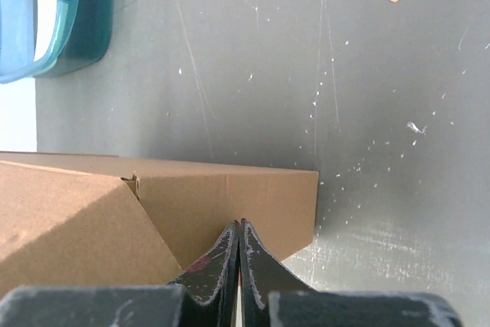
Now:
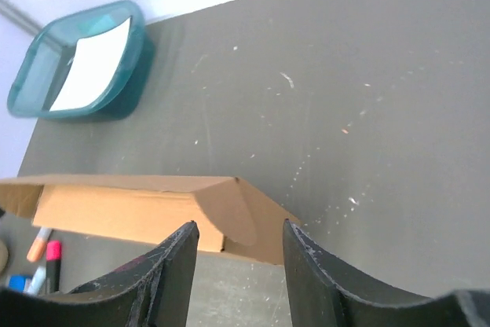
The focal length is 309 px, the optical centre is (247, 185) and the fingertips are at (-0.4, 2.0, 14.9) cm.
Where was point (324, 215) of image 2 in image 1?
[366, 158]
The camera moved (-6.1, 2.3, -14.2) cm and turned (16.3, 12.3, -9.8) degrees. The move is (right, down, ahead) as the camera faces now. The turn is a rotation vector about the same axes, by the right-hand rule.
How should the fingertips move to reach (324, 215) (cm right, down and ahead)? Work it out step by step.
Same point in image 1: (366, 158)
Lens distortion: small
With the camera's turn undone = (366, 158) rotated by (-16.3, -12.3, 9.8) degrees = (292, 260)
Parallax in y = 260 - 215 = 45 px
Pixels from centre = 260 - 185 = 75 px
Depth = (focal length · move down - pixels from centre · move ahead) / parallax = (309 · 2.3 - 75 · (-14.2)) / 45 = (710.7 - (-1065)) / 45 = 1775.7 / 45 = 39.5 cm
Right of the camera = (x - centre x) · depth / focal length = (324 - 247) · 39.5 / 309 = 9.8 cm
Down from the camera = (y - centre y) · depth / focal length = (215 - 185) · 39.5 / 309 = 3.8 cm
From the fingertips = (right, down, depth) - fingertips = (9.8, 3.8, 39.5) - (-0.4, 2.0, 14.9) = (10.2, 1.8, 24.6) cm
Is that point where the fingertips would close? no
